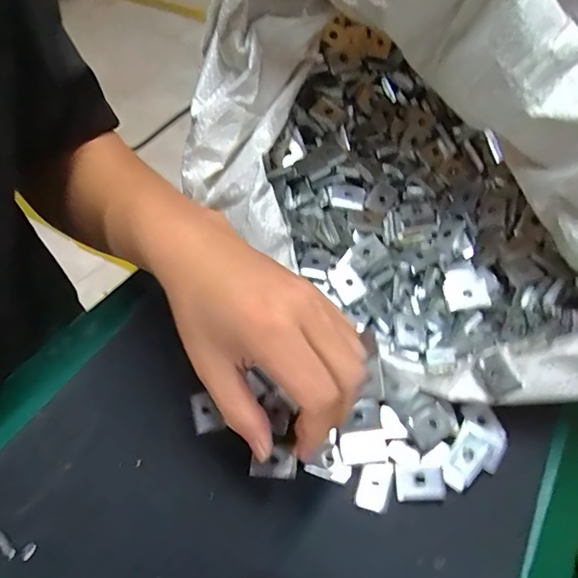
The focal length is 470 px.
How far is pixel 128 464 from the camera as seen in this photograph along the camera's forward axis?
28.4 centimetres

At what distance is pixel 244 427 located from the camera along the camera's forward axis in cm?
24.2

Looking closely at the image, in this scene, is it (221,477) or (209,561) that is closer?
(209,561)

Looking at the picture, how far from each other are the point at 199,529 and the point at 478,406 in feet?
0.626

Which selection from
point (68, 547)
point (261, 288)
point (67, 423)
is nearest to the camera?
point (261, 288)

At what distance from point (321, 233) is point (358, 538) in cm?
20.8

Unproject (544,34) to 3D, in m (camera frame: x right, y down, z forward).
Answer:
(0.137, -0.136, 0.260)

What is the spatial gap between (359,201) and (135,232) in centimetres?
18.6

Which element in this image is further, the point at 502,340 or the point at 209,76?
the point at 209,76

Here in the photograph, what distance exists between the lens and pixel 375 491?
272 mm

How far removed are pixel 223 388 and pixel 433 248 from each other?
0.222 metres

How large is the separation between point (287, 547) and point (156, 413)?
119mm

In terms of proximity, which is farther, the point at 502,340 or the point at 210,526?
the point at 502,340

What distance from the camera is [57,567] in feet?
0.815

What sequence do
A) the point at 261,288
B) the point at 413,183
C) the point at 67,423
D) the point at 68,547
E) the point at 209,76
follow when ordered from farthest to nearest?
1. the point at 413,183
2. the point at 209,76
3. the point at 67,423
4. the point at 68,547
5. the point at 261,288

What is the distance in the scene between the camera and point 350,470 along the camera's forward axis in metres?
0.280

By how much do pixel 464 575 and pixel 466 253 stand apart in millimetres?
219

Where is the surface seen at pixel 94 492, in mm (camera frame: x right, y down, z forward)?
(-116, 122, 273)

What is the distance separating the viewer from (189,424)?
0.301m

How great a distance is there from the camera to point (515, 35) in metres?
0.258

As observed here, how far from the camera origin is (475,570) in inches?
9.73

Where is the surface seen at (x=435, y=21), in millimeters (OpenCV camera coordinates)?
(86, -156, 284)

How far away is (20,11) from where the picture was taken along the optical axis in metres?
0.241
